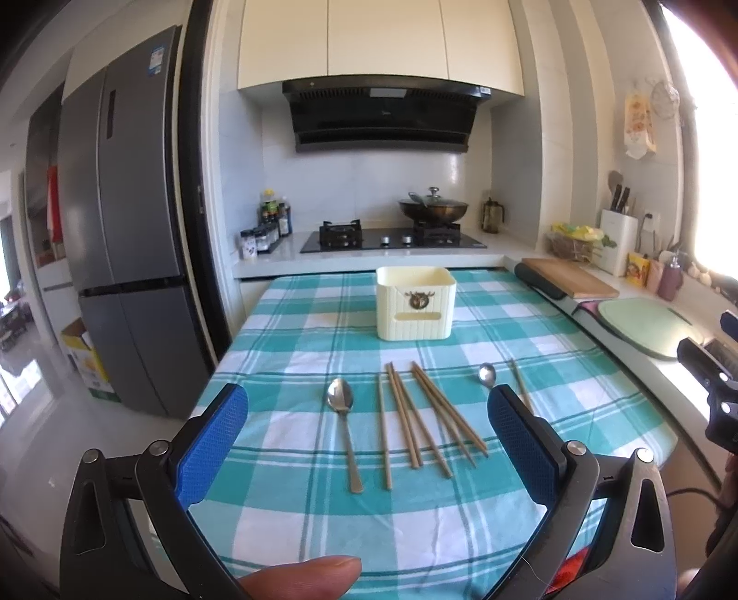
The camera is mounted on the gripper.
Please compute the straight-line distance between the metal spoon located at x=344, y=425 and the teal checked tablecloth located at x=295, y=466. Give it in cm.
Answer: 10.0 centimetres
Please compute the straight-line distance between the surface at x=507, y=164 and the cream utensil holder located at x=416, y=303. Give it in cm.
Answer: 115.0 centimetres
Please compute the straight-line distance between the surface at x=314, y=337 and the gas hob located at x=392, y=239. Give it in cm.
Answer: 71.2 centimetres
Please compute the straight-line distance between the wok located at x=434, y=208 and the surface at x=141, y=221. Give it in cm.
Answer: 116.3 centimetres
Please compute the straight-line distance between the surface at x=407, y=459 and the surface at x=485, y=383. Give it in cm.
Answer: 20.6 centimetres
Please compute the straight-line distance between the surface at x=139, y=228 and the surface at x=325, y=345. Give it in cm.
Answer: 89.6 centimetres
